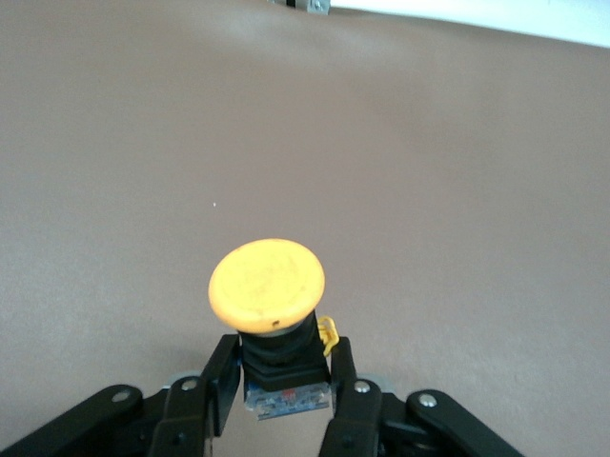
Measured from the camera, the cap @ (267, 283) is 12 cm away.
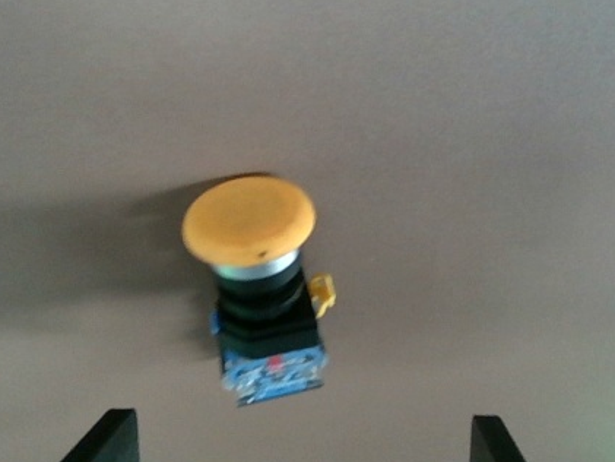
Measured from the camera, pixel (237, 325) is 19 cm away.
